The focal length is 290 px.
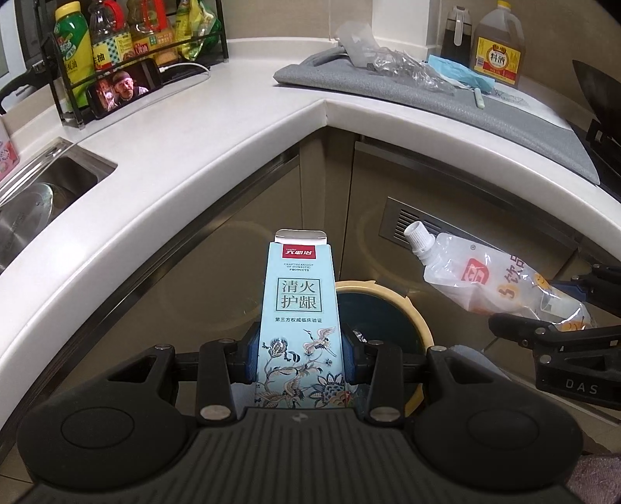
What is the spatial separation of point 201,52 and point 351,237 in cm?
56.8

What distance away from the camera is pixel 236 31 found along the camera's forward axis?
546 millimetres

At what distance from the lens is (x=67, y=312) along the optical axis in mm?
158

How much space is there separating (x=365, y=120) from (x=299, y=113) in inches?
3.30

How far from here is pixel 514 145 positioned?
0.27 metres

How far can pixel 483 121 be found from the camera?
0.28 metres

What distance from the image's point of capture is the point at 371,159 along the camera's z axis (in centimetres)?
38.4

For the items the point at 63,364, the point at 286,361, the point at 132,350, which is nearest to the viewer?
the point at 286,361

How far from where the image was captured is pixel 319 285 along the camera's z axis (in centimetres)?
15.3

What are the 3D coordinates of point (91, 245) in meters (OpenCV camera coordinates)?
(-0.161, -0.010, 0.178)

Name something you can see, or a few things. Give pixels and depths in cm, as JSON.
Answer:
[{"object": "light blue toothpaste box", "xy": [301, 306], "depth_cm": 14.2}, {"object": "phone", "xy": [124, 91], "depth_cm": 42.0}, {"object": "white counter", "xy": [217, 132], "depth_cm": 28.5}, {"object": "sink", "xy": [81, 169], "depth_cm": 28.4}, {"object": "round trash bin", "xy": [392, 310], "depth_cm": 53.1}, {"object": "cooking wine jug", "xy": [499, 54], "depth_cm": 44.2}]

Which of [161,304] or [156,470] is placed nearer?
[156,470]

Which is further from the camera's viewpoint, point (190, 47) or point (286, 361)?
point (190, 47)

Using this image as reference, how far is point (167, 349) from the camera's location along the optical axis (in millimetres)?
92

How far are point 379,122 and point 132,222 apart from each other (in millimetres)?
292

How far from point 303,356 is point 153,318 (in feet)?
0.66

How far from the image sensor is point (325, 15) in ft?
1.40

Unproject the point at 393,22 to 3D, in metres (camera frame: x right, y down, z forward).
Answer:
(0.233, -0.597, 0.521)
